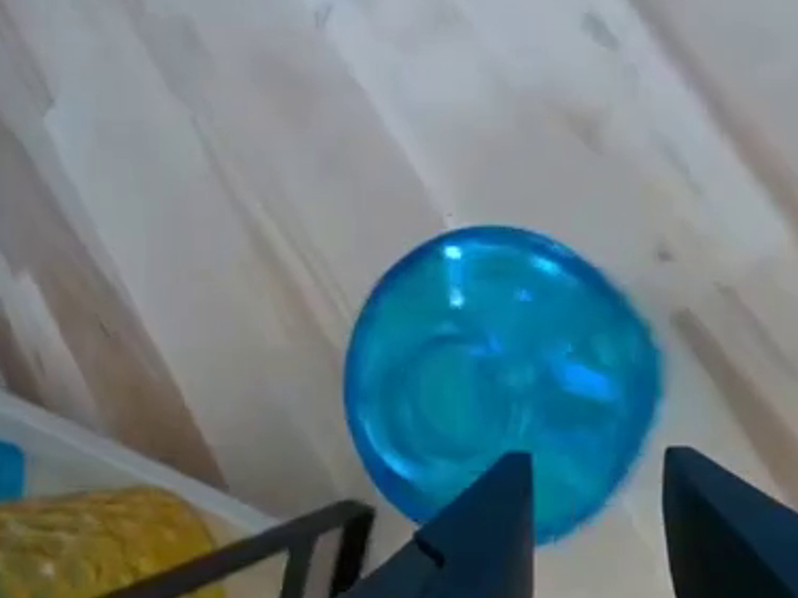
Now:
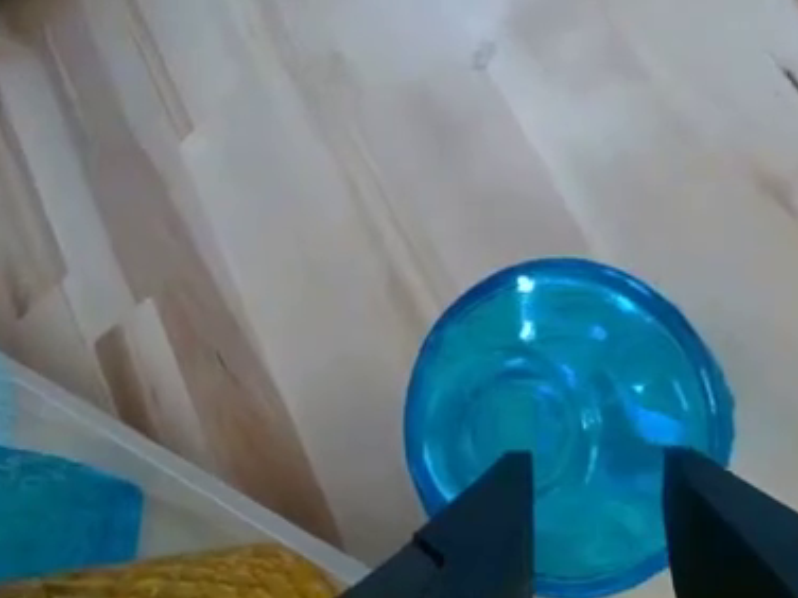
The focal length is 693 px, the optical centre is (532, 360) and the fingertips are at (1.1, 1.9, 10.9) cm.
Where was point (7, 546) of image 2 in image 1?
out of view
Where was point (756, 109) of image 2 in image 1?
[566, 57]
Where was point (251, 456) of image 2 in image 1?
[135, 413]
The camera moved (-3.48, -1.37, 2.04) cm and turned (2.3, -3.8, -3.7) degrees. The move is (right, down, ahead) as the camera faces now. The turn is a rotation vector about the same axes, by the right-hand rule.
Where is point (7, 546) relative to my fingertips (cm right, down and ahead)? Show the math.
Same point in image 1: out of view, so can't triangulate
Depth by eye ≈ 18.7 cm
Right of the camera ≈ -14.4 cm
Down from the camera ≈ 5.1 cm
From the fingertips = (right, down, depth) − fingertips = (-14.4, 5.1, 18.7) − (1.1, 1.9, 10.9) = (-15.5, 3.2, 7.8) cm
Between the fingers? no
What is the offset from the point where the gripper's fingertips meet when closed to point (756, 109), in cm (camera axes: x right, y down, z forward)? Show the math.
Same point in image 1: (566, 57)
Lens distortion: small
Without the rotation = (566, 57) rotated by (-2.3, 3.8, 3.7) degrees = (630, 92)
Shift in x = 630 − 756 = -126 px
Pixels from centre = 630 − 532 = 98 px
Depth = (focal length × move right − pixels from centre × move ahead) ÷ shift = (693 × (-3.48) − 98 × 2.04) ÷ (-126) = (-2411.64 − 199.92) ÷ (-126) = -2611.56 ÷ (-126) = 20.7 cm
Right of the camera = (x − centre x) × depth ÷ focal length = (756 − 532) × 20.7 ÷ 693 = 6.7 cm
Down from the camera = (y − centre y) × depth ÷ focal length = (109 − 360) × 20.7 ÷ 693 = -7.5 cm
From the fingertips = (right, down, depth) − fingertips = (6.7, -7.5, 20.7) − (1.1, 1.9, 10.9) = (5.6, -9.4, 9.8) cm
Between the fingers? no
